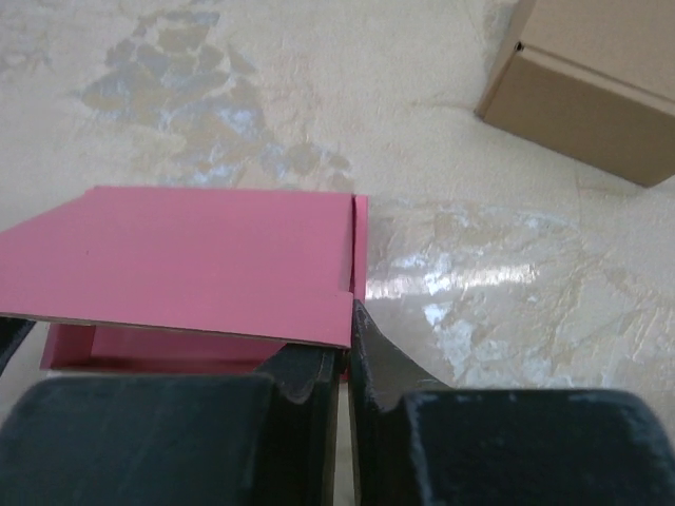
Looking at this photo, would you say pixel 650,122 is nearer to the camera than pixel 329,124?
yep
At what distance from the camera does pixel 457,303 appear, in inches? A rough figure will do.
8
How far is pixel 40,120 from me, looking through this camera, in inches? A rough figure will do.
9
